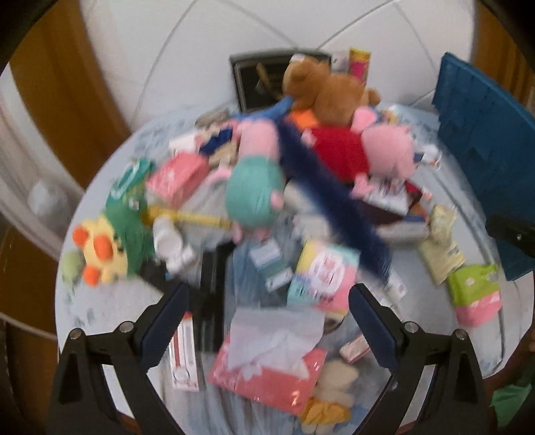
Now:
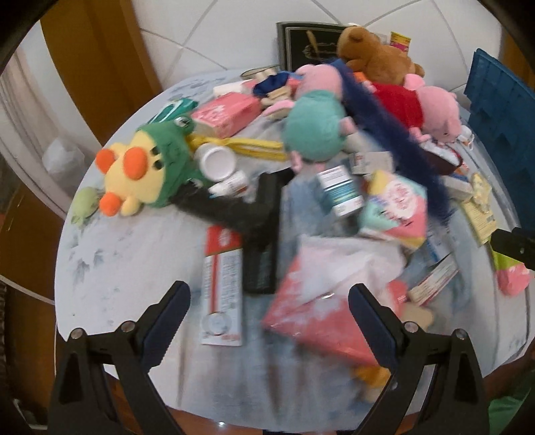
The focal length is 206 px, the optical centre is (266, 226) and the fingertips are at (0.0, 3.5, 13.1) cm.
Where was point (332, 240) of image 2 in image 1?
[259, 315]
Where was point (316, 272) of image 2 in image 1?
[244, 344]
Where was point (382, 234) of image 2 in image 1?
[306, 307]
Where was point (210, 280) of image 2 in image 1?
[173, 343]
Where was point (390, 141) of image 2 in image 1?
[325, 204]
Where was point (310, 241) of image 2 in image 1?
[240, 318]
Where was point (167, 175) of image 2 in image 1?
[129, 257]
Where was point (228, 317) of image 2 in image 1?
[188, 370]
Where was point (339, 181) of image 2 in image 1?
[272, 254]
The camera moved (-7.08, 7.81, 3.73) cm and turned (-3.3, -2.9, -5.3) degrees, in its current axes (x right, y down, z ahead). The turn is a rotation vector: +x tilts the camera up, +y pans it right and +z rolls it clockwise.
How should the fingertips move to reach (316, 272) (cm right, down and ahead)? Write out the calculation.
Same point in image 1: (244, 344)
Lens distortion: too large to triangulate
Estimated depth ≈ 16.7 cm
Right of the camera ≈ 4.2 cm
Down from the camera ≈ 3.8 cm
From the fingertips = (right, down, depth) − fingertips = (4.2, 3.8, 16.7) − (0.0, 3.5, 13.1) = (4.2, 0.3, 3.6) cm
If I closed now, would that point be between the fingertips? no
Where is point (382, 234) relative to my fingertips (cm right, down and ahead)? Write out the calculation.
Same point in image 1: (306, 307)
Lens distortion: too large to triangulate
Estimated depth ≈ 19.0 cm
Right of the camera ≈ 12.0 cm
Down from the camera ≈ 0.8 cm
From the fingertips = (right, down, depth) − fingertips = (12.0, 0.8, 19.0) − (0.0, 3.5, 13.1) = (12.0, -2.7, 5.9) cm
If I closed now, would that point be between the fingertips? no
